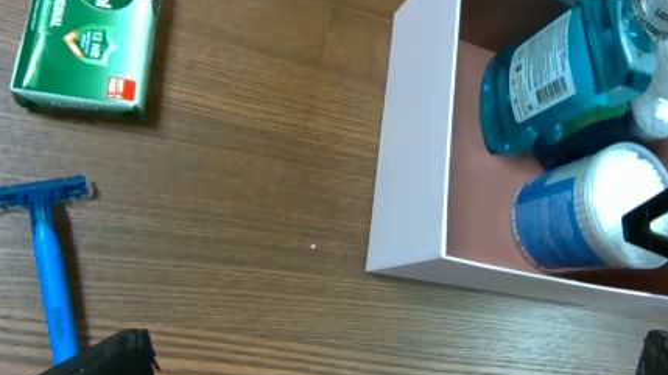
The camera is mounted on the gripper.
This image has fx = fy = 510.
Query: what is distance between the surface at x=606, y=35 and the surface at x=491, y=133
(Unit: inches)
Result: 4.5 inches.
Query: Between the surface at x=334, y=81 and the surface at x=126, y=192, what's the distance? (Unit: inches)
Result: 5.6 inches.
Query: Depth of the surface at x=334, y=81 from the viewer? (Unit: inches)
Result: 13.2 inches.
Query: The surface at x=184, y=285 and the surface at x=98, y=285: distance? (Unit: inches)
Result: 1.6 inches.
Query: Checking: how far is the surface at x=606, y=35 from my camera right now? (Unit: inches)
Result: 10.1 inches.
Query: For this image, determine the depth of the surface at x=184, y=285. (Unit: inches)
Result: 11.0 inches.
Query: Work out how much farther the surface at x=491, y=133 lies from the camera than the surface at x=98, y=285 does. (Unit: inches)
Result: 3.5 inches.
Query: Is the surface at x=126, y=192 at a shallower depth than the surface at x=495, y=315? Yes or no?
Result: Yes.
